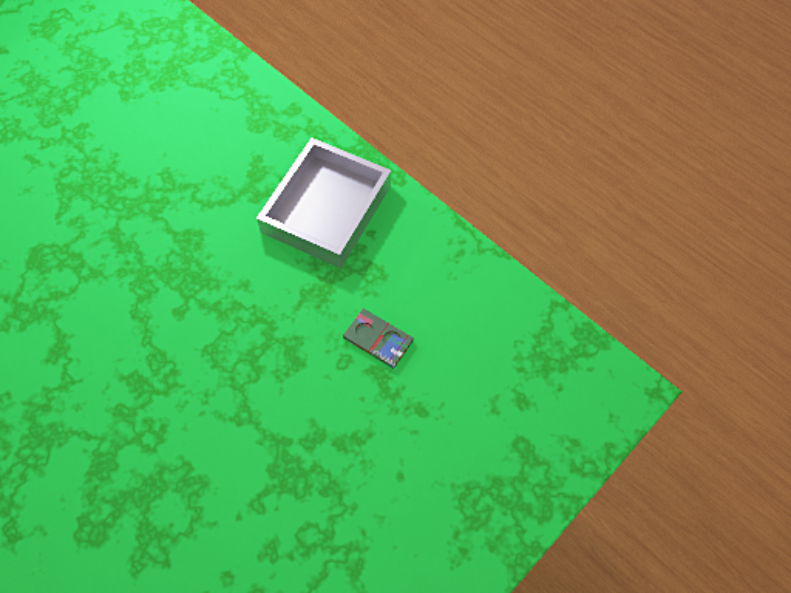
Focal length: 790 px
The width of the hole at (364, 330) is 2 centimetres.
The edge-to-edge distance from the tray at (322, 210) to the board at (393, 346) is 7 centimetres.
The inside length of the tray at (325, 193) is 13 centimetres.
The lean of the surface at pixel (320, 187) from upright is 90 deg.
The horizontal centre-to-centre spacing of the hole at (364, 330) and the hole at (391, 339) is 4 centimetres.
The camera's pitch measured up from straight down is 27 deg.
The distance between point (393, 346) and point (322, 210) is 22 centimetres.
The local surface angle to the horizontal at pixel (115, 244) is 0 deg.
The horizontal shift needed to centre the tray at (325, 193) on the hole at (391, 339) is 22 centimetres.
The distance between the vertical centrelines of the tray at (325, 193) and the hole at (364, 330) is 19 centimetres.
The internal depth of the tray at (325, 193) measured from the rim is 3 centimetres.
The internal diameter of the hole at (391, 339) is 2 centimetres.
